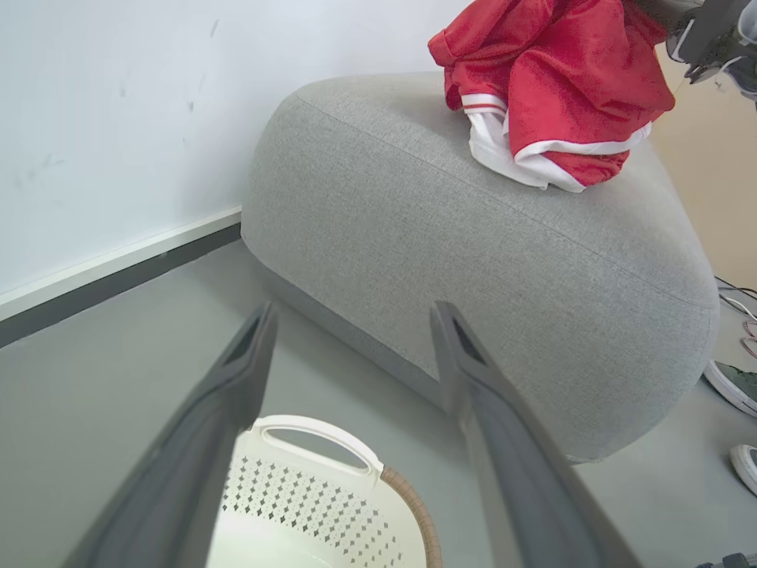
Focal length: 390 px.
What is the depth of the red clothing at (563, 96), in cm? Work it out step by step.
Physical size ≈ 21.5 cm
Edges: (445, 96), (673, 96)
Size in the image = 673 - 445 = 228 px
Distance = focal length · physical size / size in the image = 390 · 21.5 / 228 = 36.8 cm
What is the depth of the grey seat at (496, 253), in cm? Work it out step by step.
Physical size ≈ 52.2 cm
Edges: (255, 150), (712, 345)
Size in the image = √((712 - 255)² + (345 - 150)²) = 497 px
Distance = focal length · physical size / size in the image = 390 · 52.2 / 497 = 41.0 cm
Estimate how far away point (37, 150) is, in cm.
36.3
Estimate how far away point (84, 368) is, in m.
0.439
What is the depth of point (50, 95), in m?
0.346
